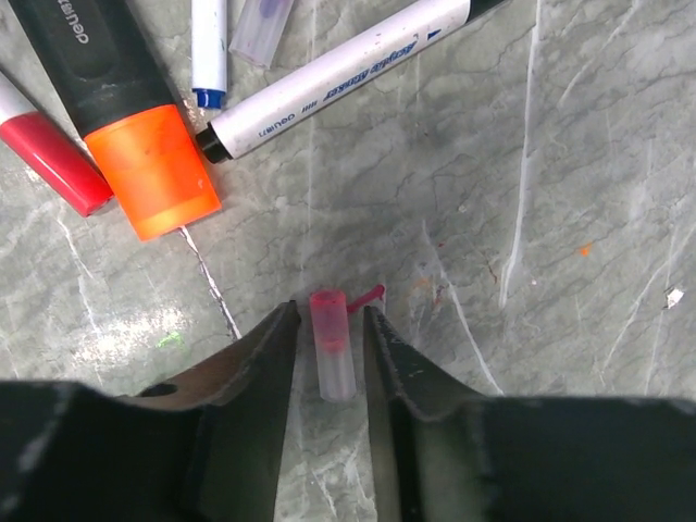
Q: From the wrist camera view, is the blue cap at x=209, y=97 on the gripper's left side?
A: yes
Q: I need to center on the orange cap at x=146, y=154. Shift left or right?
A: left
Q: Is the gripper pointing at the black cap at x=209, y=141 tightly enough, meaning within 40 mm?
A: no
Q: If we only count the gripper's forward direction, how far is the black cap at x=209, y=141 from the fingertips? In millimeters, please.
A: about 26 mm
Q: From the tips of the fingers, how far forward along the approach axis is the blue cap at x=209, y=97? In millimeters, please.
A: about 36 mm
